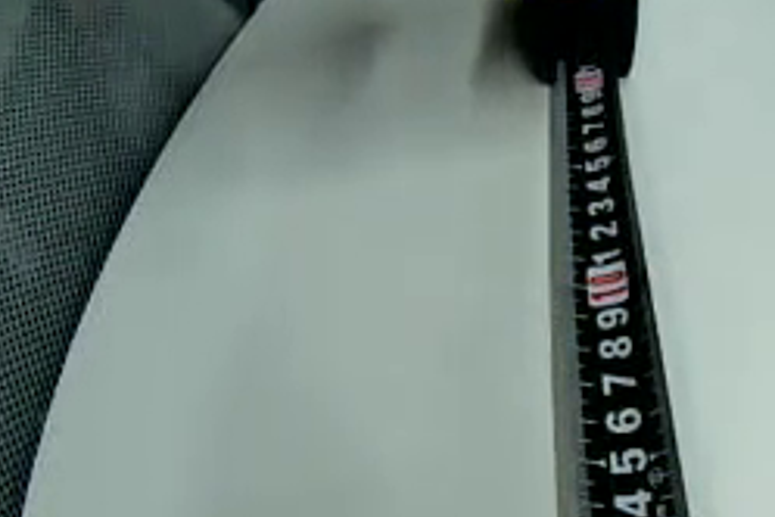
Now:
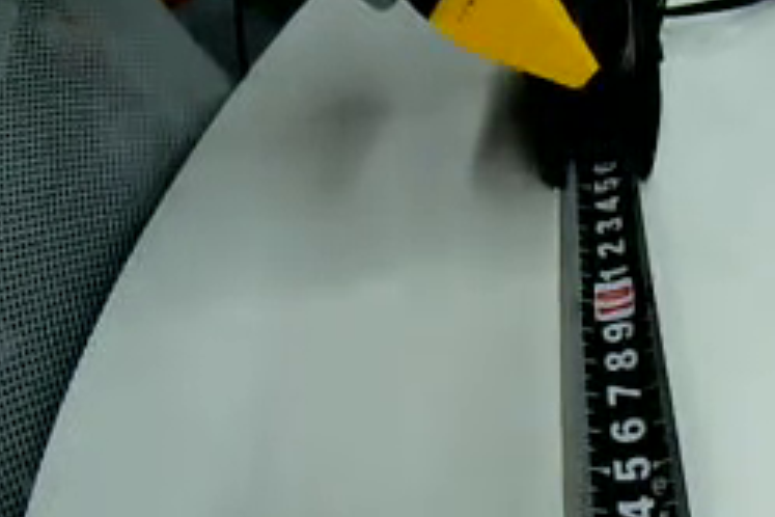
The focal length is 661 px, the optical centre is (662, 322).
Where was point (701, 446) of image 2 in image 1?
[681, 287]
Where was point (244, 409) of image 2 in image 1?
[267, 279]
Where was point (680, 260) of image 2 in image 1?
[659, 142]
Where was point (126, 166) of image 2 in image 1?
[139, 93]
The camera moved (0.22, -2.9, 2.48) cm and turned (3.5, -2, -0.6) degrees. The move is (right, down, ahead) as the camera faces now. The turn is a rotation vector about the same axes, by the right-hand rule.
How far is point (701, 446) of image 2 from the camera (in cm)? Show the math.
In image 1: (681, 287)
Lens distortion: small
Without the rotation = (681, 287) rotated by (-3.5, 2, 0.6) degrees = (704, 328)
Shift in y = 328 - 446 = -118 px
Pixels from centre = 328 - 322 = 6 px
Depth = (focal length * move down - pixels from centre * move ahead) / shift = (661 * (-2.9) - 6 * 2.48) / (-118) = (-1916.9 - 14.88) / (-118) = -1931.78 / (-118) = 16.4 cm
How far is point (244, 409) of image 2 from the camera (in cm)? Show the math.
In image 1: (267, 279)
Lens distortion: too large to triangulate
Estimated depth ≈ 16.2 cm
